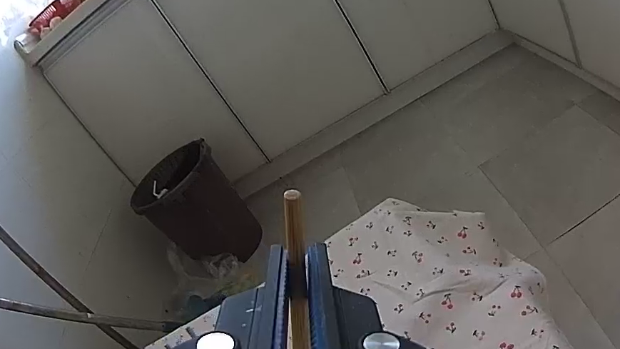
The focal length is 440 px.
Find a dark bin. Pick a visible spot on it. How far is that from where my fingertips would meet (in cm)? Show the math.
Where the fingertips would meet: pixel (302, 272), depth ≈ 12.9 cm
Dark bin: pixel (185, 196), depth ≈ 101.4 cm
Forward = object depth - fingertip depth = 101.4 - 12.9 = 88.5 cm
Right of the fingertips ≈ -26.9 cm
Down from the fingertips ≈ 7.0 cm
Total distance = √(forward² + right² + down²) = √(88.5² + (-26.9)² + 7.0²) = 92.8 cm
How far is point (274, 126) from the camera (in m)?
1.270
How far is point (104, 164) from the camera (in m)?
1.212
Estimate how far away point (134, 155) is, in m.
1.260
